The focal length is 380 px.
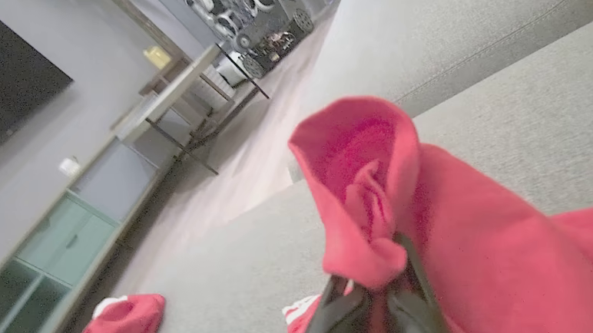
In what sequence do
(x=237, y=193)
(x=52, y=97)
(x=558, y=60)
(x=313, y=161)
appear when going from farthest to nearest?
1. (x=52, y=97)
2. (x=237, y=193)
3. (x=558, y=60)
4. (x=313, y=161)

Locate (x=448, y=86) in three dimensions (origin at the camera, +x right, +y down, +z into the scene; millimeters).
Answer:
(207, -111, 506)

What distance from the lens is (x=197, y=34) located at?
402.4cm

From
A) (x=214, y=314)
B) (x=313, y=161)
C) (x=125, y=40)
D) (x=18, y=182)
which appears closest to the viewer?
(x=313, y=161)

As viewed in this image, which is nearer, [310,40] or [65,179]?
[65,179]

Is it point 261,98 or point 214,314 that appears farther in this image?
point 261,98

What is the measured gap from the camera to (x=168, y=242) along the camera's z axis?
207.6 cm

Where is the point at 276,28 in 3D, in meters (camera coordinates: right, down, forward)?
(-0.146, -1.141, 3.409)

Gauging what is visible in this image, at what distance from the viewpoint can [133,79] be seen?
335.0 cm

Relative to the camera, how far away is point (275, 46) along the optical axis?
337.8 cm

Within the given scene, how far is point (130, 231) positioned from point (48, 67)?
46.53 inches

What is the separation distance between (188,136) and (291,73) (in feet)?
3.16

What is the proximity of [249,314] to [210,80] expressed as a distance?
10.814 ft

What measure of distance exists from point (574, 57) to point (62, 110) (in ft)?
10.18

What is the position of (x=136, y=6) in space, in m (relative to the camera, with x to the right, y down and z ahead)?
(-1.298, -1.315, 3.632)

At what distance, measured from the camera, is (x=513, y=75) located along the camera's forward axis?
32.2 centimetres

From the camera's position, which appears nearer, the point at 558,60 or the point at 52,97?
the point at 558,60

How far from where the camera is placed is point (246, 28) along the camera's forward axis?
3436 millimetres

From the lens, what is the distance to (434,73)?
0.52 metres

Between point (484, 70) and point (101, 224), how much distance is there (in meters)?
2.32

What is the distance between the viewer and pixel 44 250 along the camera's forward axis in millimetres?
2088

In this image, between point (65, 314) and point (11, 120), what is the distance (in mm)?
1223

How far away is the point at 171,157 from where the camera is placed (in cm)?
287.9
